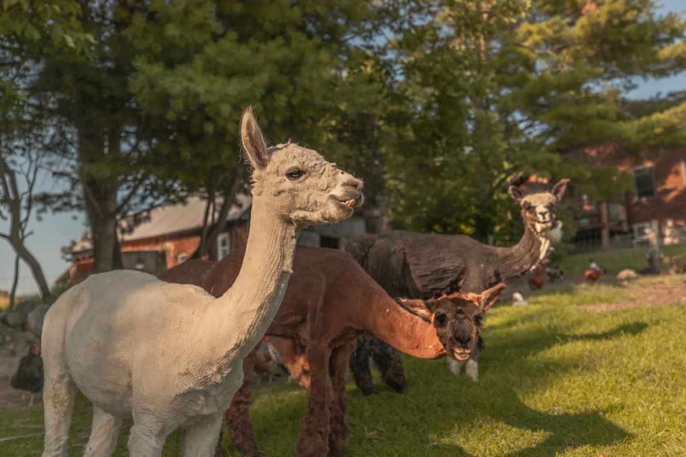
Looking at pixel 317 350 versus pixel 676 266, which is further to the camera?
pixel 676 266

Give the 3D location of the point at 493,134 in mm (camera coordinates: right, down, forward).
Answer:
(4750, -2964, 17391)

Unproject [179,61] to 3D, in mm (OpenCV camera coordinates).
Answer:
(-3210, -3278, 10789)

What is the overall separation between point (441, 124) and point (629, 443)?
1168cm

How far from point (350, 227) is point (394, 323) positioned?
14.5 meters

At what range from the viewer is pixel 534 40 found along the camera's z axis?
21.6 meters

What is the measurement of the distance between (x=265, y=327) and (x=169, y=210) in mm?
27696

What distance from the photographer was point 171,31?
32.9ft

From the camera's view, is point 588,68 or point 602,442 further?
point 588,68

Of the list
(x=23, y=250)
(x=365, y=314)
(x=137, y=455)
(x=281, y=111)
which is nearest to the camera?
(x=137, y=455)

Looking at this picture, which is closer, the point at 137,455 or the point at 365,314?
the point at 137,455

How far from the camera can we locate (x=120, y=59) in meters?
11.5

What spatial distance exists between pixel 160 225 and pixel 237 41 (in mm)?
17675

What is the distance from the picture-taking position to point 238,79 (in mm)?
9602

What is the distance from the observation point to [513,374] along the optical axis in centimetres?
747

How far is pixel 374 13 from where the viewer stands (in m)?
14.2

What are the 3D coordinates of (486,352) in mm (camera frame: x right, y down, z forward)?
(2378, 2046, 9094)

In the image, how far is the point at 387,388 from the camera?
25.2 ft

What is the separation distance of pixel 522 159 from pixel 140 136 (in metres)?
12.2

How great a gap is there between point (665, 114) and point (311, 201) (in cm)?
2128

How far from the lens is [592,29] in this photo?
2170cm

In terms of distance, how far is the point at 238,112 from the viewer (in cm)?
988

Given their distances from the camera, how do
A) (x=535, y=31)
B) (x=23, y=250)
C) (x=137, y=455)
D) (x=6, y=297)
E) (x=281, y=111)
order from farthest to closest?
(x=535, y=31)
(x=6, y=297)
(x=23, y=250)
(x=281, y=111)
(x=137, y=455)
